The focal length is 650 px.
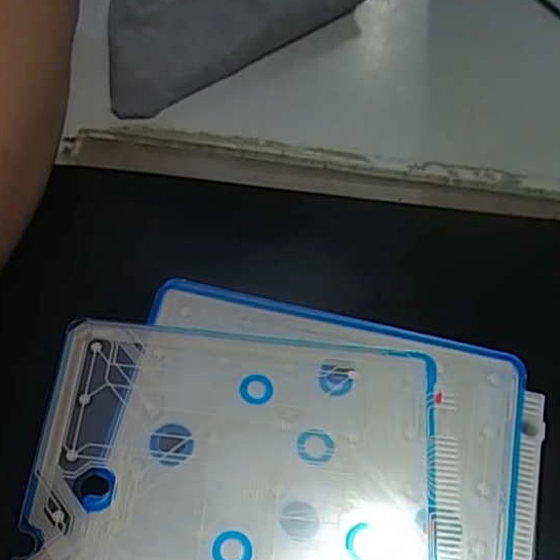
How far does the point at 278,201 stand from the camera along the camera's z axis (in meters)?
0.285

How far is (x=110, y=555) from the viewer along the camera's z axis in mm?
156

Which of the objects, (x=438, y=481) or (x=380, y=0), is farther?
(x=380, y=0)

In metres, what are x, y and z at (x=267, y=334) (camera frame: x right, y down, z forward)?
(-0.004, 0.017, 0.197)

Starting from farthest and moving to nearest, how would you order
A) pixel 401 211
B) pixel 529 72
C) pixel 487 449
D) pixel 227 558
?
pixel 529 72
pixel 401 211
pixel 487 449
pixel 227 558

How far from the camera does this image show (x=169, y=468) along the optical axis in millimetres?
171

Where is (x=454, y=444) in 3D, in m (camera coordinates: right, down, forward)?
(0.048, 0.046, 0.182)

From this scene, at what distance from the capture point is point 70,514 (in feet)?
0.527

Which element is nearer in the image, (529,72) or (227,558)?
(227,558)

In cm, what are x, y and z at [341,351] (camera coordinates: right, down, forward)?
(1.8, 2.2, 19.6)

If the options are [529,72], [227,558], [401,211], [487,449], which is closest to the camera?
[227,558]

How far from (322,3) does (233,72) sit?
0.192ft

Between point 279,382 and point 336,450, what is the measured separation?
2.6cm

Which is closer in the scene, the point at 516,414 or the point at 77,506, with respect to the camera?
the point at 77,506

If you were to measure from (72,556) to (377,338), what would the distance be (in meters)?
0.107

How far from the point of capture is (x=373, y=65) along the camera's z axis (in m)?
0.344

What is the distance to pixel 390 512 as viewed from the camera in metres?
0.169

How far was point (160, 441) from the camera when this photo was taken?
174 mm

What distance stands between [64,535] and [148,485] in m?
0.025

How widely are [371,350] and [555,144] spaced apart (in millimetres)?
171

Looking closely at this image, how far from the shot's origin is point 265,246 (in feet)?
0.971

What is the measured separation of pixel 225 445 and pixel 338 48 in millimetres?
237

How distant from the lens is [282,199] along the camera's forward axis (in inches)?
11.22
